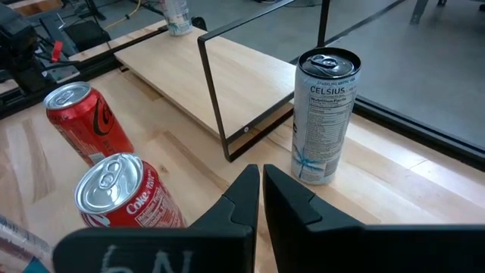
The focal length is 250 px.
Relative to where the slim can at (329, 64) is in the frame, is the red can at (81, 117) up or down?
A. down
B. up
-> A
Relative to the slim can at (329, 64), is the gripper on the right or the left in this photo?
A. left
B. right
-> A
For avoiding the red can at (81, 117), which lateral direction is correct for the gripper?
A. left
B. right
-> B
